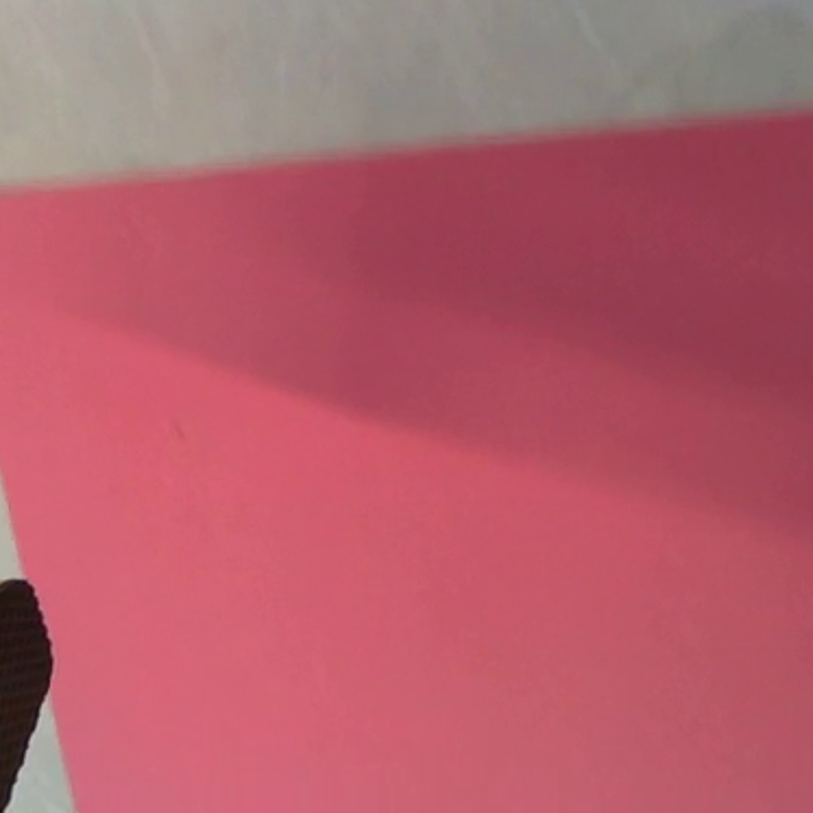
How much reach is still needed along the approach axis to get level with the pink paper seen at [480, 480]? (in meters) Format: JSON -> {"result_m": 0.02}
